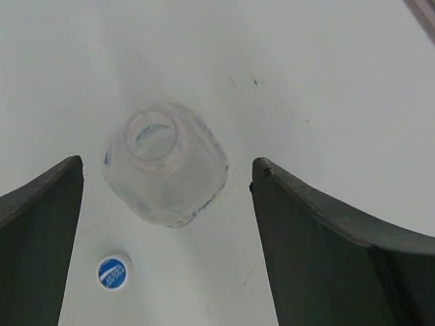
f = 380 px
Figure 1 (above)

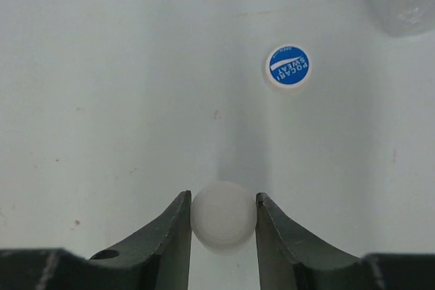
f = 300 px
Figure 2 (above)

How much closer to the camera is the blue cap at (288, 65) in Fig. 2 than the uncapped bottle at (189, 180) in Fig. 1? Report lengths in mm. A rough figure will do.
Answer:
167 millimetres.
